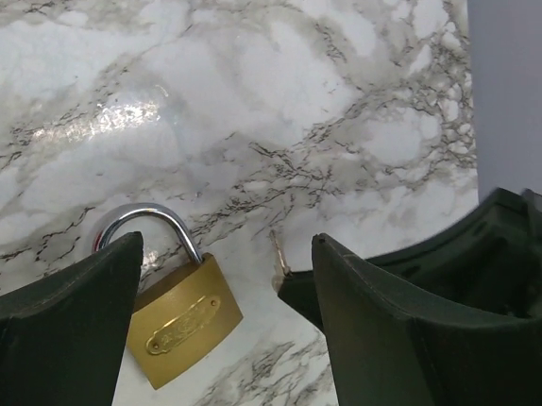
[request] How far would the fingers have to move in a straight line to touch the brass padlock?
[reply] 8.2 centimeters.
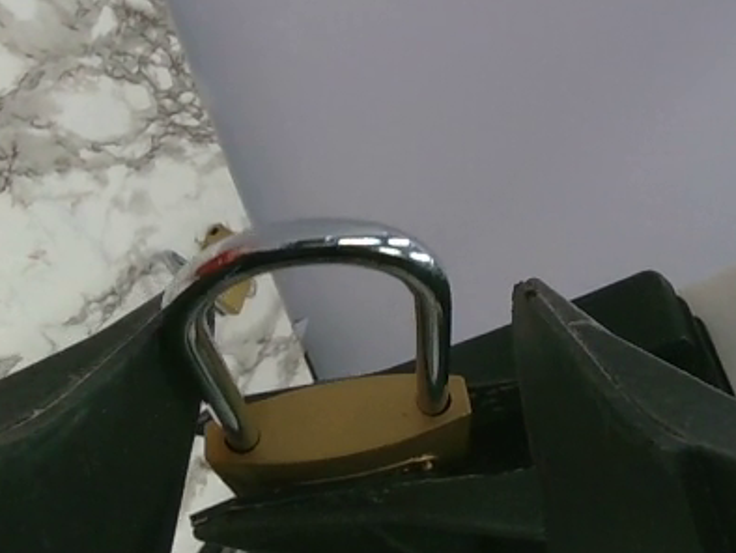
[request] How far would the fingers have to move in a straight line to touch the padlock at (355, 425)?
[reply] 3.0 centimeters.
